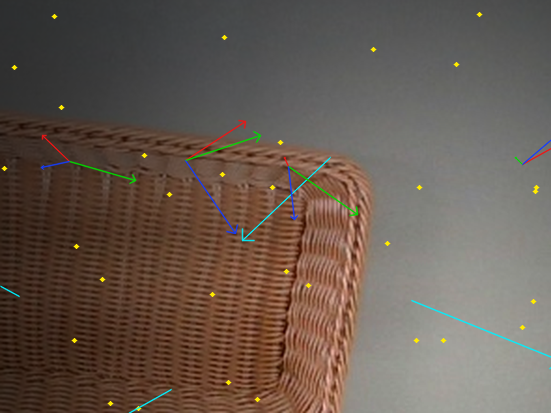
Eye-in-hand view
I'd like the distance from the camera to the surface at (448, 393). It's roughly 63.3 centimeters from the lens.
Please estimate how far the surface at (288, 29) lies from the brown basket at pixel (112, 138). Best guess: 16.0 centimeters.
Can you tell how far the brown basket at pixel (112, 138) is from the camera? Close to 49.1 centimeters.
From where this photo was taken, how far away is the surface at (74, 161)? Approximately 53.1 centimeters.
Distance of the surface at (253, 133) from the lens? About 56.1 centimeters from the camera.
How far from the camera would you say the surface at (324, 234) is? Its depth is about 56.4 centimeters.
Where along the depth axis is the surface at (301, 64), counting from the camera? About 55.6 centimeters from the camera.
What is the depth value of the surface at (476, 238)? About 60.8 centimeters from the camera.
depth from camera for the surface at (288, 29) 54.9 centimeters from the camera.
